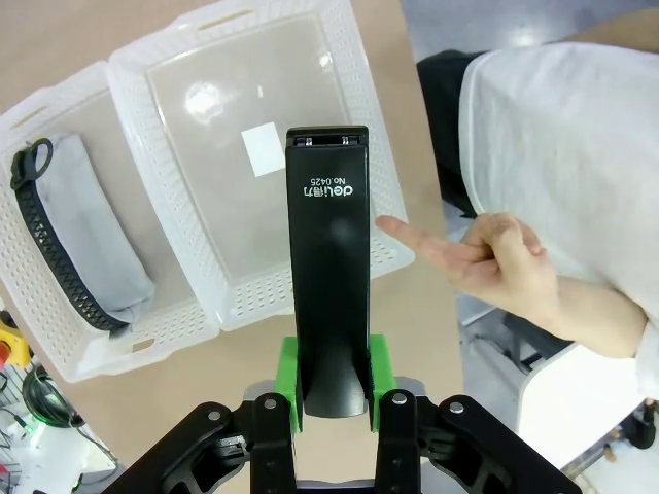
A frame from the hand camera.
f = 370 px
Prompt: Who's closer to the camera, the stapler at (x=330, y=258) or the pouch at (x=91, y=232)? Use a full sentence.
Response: Between the stapler at (x=330, y=258) and the pouch at (x=91, y=232), the one closer to the camera is the stapler.

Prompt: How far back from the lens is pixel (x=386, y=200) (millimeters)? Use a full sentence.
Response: In this image, the depth of pixel (x=386, y=200) is roughly 377 mm.

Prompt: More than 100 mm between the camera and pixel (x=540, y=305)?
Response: Yes.

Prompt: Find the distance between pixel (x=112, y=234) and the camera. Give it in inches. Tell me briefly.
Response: In camera coordinates, pixel (x=112, y=234) has a depth of 13.9 in.

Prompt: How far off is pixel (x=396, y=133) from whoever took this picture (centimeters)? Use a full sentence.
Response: The estimated depth of pixel (x=396, y=133) from the camera is 40.0 cm.

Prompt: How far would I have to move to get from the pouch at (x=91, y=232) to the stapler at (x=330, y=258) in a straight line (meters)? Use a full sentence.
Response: Taking depth into account, the pouch at (x=91, y=232) and the stapler at (x=330, y=258) are 0.337 m apart.

